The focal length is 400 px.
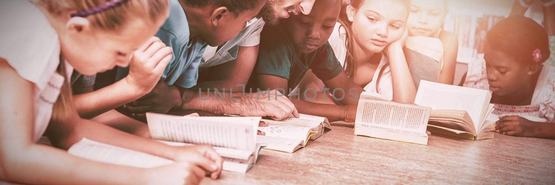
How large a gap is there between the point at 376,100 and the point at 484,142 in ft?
2.60

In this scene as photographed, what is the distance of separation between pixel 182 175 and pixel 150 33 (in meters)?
0.50

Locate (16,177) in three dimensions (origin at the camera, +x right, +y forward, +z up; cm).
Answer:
(-71, 108, -23)

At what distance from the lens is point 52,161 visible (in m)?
1.09

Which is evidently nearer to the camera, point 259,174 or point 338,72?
point 259,174

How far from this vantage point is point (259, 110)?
2316 mm

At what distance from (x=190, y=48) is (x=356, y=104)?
1.42 meters

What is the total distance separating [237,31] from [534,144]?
7.62ft

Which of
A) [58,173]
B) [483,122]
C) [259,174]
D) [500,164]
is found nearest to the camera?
[58,173]

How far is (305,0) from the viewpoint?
7.62 feet

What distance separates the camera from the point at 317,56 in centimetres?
267

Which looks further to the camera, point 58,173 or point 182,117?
point 182,117

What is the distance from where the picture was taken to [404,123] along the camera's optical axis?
2543 millimetres

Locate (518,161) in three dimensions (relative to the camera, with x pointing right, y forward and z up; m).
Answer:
(1.29, 2.15, -0.37)

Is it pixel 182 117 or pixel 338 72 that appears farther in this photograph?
pixel 338 72

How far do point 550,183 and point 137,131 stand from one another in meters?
1.75

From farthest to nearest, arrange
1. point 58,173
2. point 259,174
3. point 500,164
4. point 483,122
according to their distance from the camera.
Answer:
point 483,122, point 500,164, point 259,174, point 58,173

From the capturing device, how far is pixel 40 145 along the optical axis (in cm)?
110

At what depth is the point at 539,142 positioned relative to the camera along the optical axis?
292 centimetres

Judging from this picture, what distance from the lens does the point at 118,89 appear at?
1.39 meters

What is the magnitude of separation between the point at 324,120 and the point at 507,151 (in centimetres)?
112

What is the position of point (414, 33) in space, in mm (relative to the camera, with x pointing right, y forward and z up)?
(995, 2908, 426)

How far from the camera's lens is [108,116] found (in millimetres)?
1426
